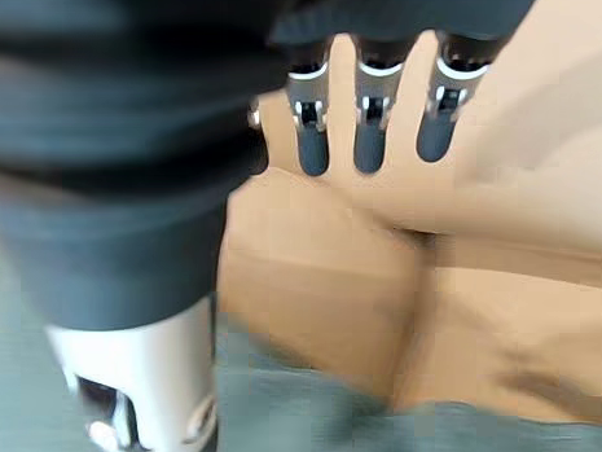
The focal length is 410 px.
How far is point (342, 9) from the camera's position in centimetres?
7.6

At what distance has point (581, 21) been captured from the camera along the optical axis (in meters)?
0.196

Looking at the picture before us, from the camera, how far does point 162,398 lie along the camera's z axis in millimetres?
65

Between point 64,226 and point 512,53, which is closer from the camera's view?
point 64,226

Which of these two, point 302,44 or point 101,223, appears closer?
point 101,223

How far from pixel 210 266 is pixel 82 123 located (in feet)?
0.097

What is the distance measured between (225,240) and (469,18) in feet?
0.993

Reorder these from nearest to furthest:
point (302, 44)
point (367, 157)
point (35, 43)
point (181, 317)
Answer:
1. point (35, 43)
2. point (181, 317)
3. point (302, 44)
4. point (367, 157)

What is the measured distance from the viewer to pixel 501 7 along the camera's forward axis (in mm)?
75

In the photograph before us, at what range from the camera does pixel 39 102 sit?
4.1 cm

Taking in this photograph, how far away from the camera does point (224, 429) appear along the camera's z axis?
184 mm

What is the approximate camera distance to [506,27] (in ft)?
0.263

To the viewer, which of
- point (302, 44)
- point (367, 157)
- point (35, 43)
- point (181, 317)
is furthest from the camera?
point (367, 157)

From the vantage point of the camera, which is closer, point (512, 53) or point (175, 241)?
point (175, 241)

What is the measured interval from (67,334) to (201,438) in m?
0.033

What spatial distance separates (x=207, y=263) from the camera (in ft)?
0.208

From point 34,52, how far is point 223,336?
230 mm

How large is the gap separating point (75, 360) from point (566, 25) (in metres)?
0.242

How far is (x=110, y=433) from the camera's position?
2.64 inches

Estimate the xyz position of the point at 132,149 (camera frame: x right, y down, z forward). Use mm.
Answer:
(-19, -9, 46)

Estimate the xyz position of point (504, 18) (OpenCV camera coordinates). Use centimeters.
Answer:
(3.7, -3.7, 7.7)

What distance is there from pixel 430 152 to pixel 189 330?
0.137m

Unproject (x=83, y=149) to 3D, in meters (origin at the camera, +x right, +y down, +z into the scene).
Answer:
(-0.024, -0.008, 0.045)
